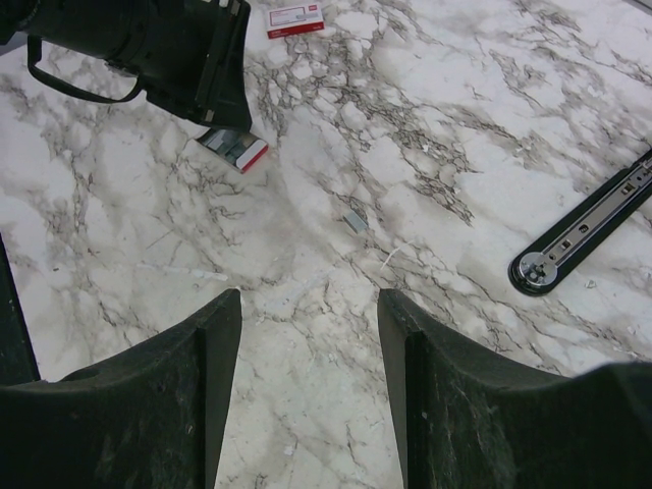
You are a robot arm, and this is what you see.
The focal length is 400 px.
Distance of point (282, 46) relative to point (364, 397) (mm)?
~400 millimeters
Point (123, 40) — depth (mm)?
~246 millimeters
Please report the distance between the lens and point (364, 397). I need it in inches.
~11.7 inches
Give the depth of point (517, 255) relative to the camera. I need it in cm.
~33.2 centimeters
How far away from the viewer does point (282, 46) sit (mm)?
~474 millimeters
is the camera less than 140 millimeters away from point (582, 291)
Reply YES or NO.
NO
